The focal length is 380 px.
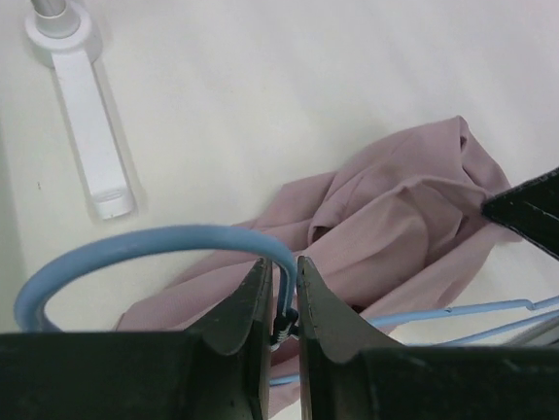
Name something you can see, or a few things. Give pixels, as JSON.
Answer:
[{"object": "thin blue wire hanger", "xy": [151, 240]}]

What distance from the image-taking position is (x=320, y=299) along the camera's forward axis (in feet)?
0.326

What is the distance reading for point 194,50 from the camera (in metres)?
0.382

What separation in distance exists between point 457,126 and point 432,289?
0.537 feet

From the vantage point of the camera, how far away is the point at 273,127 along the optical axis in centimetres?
36.7

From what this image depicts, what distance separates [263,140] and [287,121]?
0.032 metres

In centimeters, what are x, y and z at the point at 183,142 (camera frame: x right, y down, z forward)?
(-8.8, -6.2, 34.9)

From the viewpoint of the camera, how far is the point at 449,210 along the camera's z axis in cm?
32.1

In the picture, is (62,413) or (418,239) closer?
(62,413)

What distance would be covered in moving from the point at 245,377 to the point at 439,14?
0.501 meters

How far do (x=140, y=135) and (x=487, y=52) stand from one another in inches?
15.56

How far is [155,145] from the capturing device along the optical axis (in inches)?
13.56

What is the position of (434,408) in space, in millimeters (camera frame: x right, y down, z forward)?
(12, 16, 29)

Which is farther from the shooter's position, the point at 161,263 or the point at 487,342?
the point at 161,263

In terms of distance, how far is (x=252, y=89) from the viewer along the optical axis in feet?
1.236

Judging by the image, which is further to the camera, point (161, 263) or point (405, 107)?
point (405, 107)

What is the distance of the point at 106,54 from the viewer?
0.366 m

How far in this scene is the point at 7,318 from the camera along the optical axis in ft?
0.929
